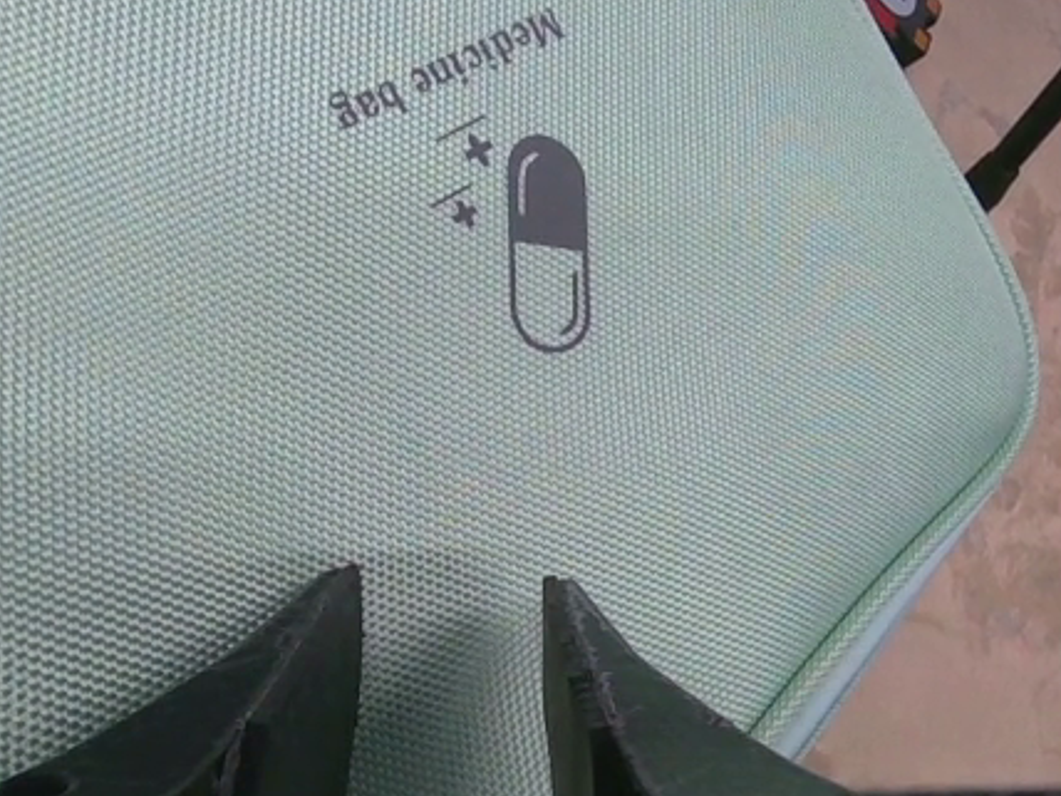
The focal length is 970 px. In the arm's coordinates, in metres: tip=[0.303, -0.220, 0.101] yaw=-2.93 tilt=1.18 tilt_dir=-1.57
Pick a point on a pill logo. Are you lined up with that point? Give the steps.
Pill logo: at (546, 184)
Going straight down, the gripper lands at: (438, 603)
Offset right in the picture ≈ 0.016 m
Offset up in the picture ≈ 0.075 m
Picture right, in the arm's axes = (cos(yaw), sin(yaw)) = (cos(-2.93), sin(-2.93)) = (-0.978, -0.210)
Picture up, in the arm's axes = (-sin(yaw), cos(yaw)) = (0.210, -0.978)
Move = offset right × picture right + offset up × picture up = 0.016 × (-0.978, -0.210) + 0.075 × (0.210, -0.978) = (0.000, -0.077) m
New position = tip + move = (0.303, -0.220) + (0.000, -0.077) = (0.303, -0.297) m
Length of the move = √(0.000² + (-0.077)²) = 0.077 m
Lined up (within 0.02 m)? 0.077 ≥ 0.02, so no
